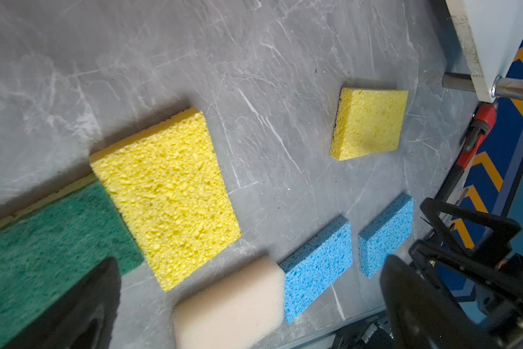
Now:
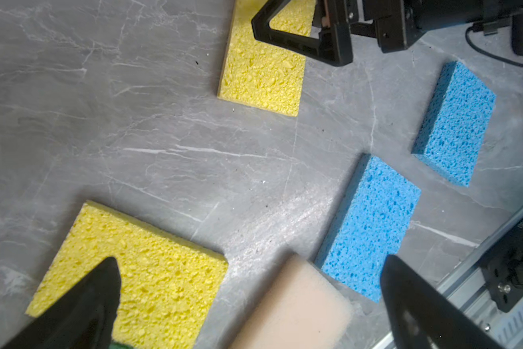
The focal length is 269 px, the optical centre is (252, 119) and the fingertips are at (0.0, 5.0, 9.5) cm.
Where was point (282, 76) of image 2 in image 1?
[344, 130]
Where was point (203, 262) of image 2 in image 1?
[230, 221]
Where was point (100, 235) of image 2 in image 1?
[192, 145]
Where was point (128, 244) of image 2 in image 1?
[202, 169]
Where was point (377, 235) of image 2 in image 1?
[317, 277]
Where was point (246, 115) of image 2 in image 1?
[312, 134]
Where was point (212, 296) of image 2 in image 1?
[217, 252]
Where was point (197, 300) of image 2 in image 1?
[207, 248]
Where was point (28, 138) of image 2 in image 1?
[189, 15]
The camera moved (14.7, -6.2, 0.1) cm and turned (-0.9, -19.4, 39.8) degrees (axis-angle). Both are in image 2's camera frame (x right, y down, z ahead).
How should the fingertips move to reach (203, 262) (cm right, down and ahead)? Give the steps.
In image 1: (230, 221)
Lens distortion: small
Without the rotation = (230, 221) rotated by (0.9, 19.4, -39.8) degrees = (391, 182)
Parallax in x = 391 - 203 = 188 px
Pixels from centre = 391 - 252 = 139 px
Depth = (focal length * move right - pixels from centre * move ahead) / parallax = (269 * 14.7 - 139 * 0.1) / 188 = (3954.3 - 13.9) / 188 = 3940.4 / 188 = 21.0 cm
Right of the camera: about -3.9 cm
Down from the camera: about 10.5 cm
From the fingertips = (right, down, depth) - fingertips = (-3.9, 10.5, 21.0) - (0.0, 5.0, 9.5) = (-3.9, 5.5, 11.5) cm
Would the fingertips close on that exact spot? no
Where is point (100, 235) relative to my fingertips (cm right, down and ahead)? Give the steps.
In image 1: (192, 145)
Lens distortion: small
Without the rotation = (192, 145) rotated by (0.9, 19.4, -39.8) degrees = (306, 142)
Parallax in x = 306 - 100 = 206 px
Pixels from centre = 306 - 252 = 54 px
Depth = (focal length * move right - pixels from centre * move ahead) / parallax = (269 * 14.7 - 54 * 0.1) / 206 = (3954.3 - 5.4) / 206 = 3948.9 / 206 = 19.2 cm
Right of the camera: about -10.9 cm
Down from the camera: about 7.8 cm
From the fingertips = (right, down, depth) - fingertips = (-10.9, 7.8, 19.2) - (0.0, 5.0, 9.5) = (-10.9, 2.8, 9.7) cm
Would the fingertips close on that exact spot? no
